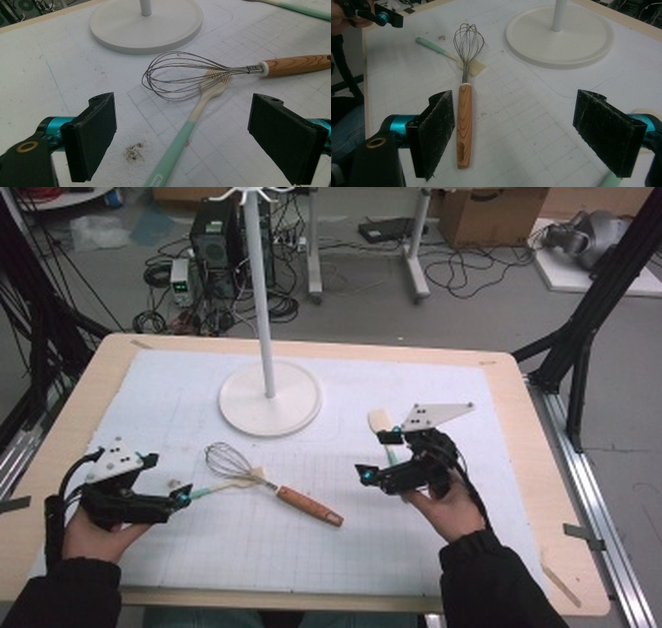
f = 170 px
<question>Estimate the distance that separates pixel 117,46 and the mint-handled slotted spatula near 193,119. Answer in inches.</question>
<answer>6.4 in.</answer>
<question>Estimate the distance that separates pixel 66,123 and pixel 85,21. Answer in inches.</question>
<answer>12.6 in.</answer>
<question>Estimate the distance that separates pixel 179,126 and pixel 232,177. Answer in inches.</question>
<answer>2.7 in.</answer>
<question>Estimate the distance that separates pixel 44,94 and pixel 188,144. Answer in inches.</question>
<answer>7.7 in.</answer>
